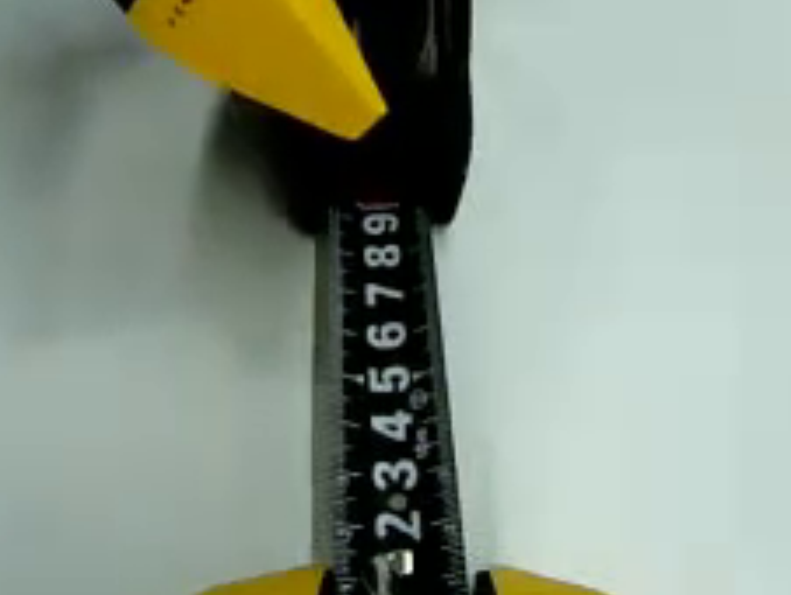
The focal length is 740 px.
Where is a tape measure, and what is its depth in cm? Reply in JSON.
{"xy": [386, 519], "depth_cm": 11.5}
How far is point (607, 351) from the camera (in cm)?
16.1
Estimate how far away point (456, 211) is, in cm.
18.7
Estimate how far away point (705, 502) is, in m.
0.14
